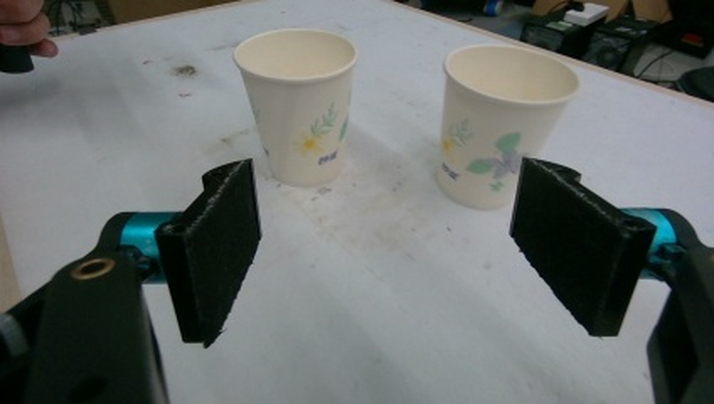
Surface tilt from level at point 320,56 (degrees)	74
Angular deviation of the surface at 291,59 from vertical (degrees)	19
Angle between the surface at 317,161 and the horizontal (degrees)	83
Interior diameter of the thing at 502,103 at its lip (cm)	6.6
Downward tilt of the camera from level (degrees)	43
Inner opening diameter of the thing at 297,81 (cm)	6.4
